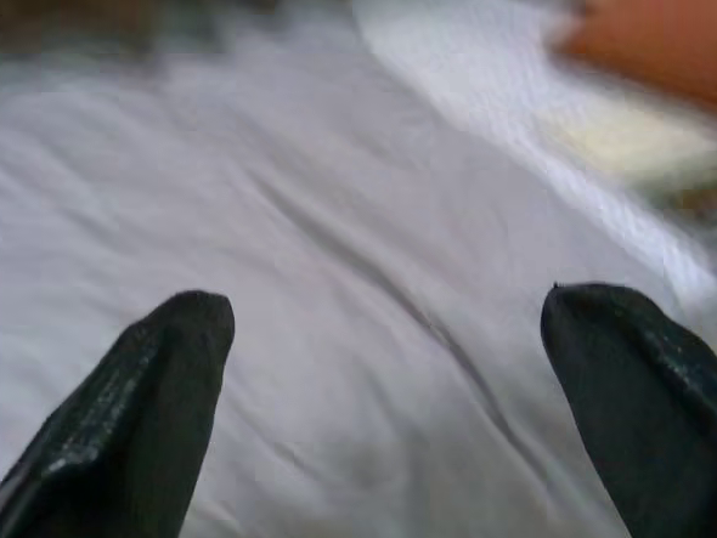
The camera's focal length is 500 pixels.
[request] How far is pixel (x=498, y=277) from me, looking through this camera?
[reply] Looking through the camera, pixel (x=498, y=277) is about 45.2 cm away.
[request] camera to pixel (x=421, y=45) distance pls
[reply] The estimated depth of pixel (x=421, y=45) from the camera is 88.1 cm.
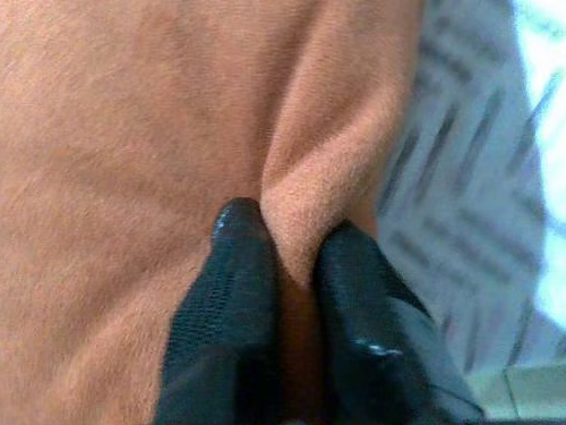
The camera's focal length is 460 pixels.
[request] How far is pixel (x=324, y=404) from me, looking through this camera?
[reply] Looking through the camera, pixel (x=324, y=404) is about 7.0 cm away.
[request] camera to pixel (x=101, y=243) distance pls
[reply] The estimated depth of pixel (x=101, y=243) from the camera is 10.0 cm.
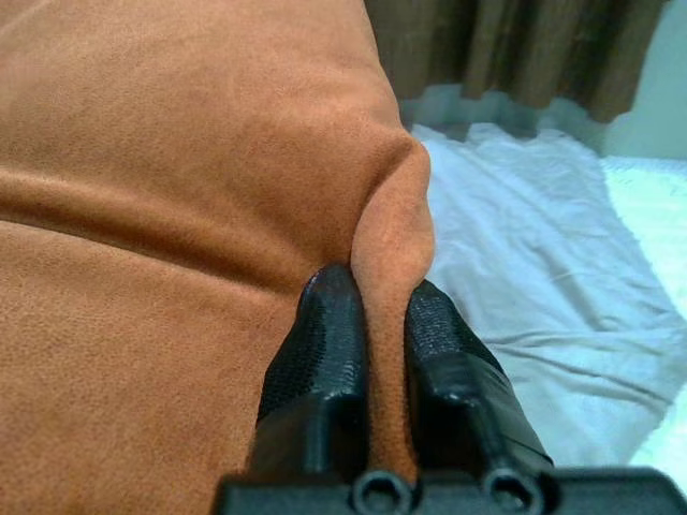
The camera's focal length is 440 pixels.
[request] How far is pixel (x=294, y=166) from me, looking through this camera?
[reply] Looking through the camera, pixel (x=294, y=166) is about 10.8 cm away.
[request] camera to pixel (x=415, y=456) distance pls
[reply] The estimated depth of pixel (x=415, y=456) from the camera is 6.6 cm.
